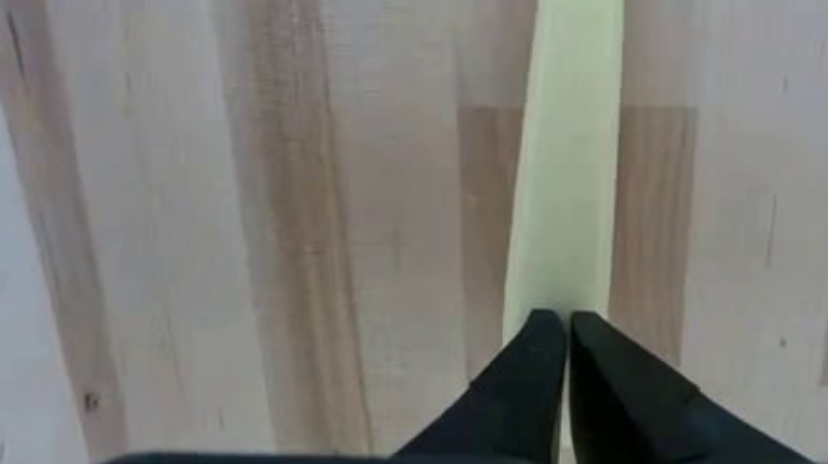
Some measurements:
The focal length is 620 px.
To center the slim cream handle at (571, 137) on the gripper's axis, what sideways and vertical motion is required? 0.1 centimeters to the right / 3.5 centimeters up
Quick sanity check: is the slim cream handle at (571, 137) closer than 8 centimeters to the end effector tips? yes
